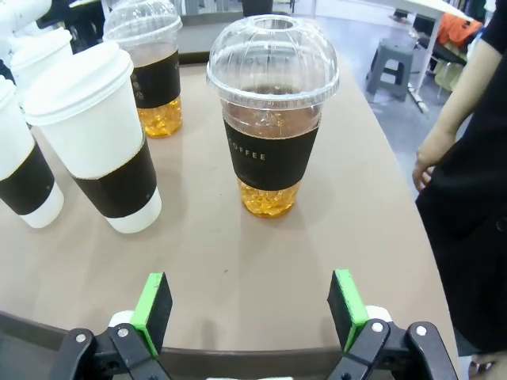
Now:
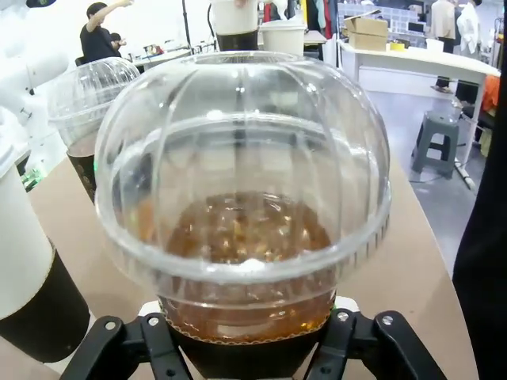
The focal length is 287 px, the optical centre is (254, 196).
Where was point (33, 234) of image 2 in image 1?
[136, 109]
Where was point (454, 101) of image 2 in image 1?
[411, 32]
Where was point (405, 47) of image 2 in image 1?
out of view
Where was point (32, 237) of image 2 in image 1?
[136, 110]
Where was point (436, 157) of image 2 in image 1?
[389, 81]
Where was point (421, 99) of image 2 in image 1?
[378, 27]
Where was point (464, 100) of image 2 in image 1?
[422, 31]
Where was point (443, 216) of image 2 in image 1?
[395, 135]
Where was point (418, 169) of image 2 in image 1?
[372, 91]
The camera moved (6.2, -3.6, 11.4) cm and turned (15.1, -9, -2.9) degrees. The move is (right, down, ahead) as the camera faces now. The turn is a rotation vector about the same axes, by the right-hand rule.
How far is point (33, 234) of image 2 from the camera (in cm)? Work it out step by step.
Match in image 1: (136, 109)
Lens distortion: too large to triangulate
Depth ≈ 12.3 cm
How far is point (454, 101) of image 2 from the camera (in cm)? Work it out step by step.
Match in image 1: (411, 32)
Lens distortion: too large to triangulate
Depth ≈ 317.7 cm
